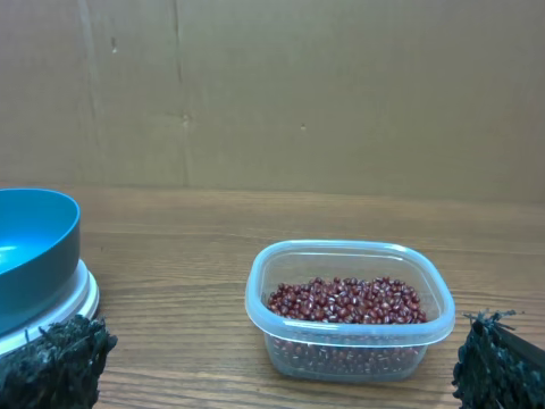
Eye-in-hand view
The axial distance from the jaws to the bowl at (5, 231) is 24.6 cm.
Measured left/right from the fingertips, the bowl at (5, 231) sits 28.5 cm left.
